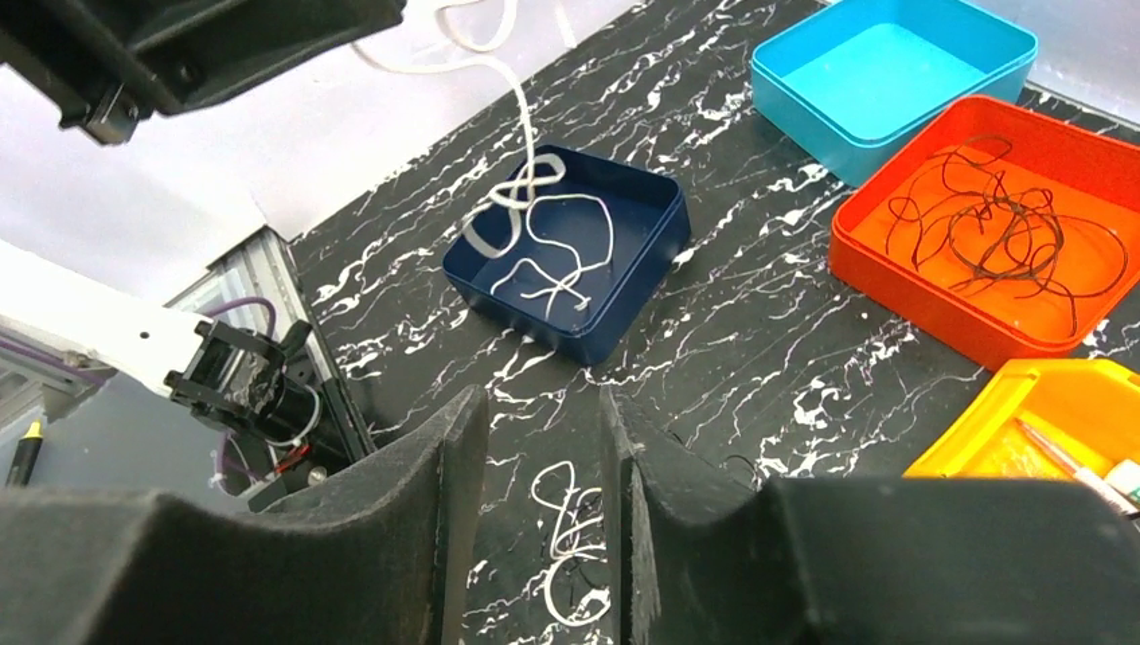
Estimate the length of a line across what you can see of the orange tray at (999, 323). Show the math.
True size ≈ 20.0 cm
Edges: (933, 335), (1062, 123)
Apparent size = √((1062 − 933)² + (335 − 123)²) = 248 px
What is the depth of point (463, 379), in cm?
56.7
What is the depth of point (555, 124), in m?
0.72
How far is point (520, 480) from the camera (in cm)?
49.6
